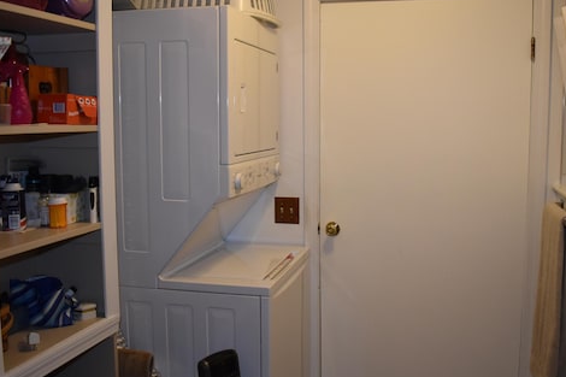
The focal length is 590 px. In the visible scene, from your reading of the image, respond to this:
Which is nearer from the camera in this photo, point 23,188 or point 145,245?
point 23,188

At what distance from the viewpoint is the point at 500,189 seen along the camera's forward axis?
2473 mm

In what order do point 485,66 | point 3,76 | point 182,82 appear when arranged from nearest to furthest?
point 3,76 → point 182,82 → point 485,66

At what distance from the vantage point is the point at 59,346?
63.3 inches

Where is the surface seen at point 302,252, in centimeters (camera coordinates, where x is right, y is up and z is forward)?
(9, -28, 256)

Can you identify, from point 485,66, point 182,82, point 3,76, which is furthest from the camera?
point 485,66

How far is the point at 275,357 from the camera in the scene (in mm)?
2092

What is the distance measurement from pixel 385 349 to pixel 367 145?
3.05ft

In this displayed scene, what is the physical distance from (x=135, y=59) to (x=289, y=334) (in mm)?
1176

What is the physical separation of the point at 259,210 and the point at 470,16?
1235mm

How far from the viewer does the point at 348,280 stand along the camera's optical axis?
8.72 ft

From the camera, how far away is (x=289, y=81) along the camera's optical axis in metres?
2.60

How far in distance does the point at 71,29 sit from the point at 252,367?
4.08ft

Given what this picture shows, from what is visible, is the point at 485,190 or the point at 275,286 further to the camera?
the point at 485,190

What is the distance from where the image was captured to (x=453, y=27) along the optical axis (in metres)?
2.44

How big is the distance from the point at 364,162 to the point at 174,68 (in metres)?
0.96

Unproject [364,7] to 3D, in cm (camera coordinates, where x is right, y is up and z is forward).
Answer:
(35, 78, 250)

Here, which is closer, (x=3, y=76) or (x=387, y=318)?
(x=3, y=76)

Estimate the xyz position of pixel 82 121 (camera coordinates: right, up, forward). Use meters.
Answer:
(-0.57, 0.19, 1.70)

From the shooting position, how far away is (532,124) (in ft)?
7.91

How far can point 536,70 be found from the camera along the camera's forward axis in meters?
2.38

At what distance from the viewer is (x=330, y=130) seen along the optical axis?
2597mm

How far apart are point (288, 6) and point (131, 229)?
1.17 metres
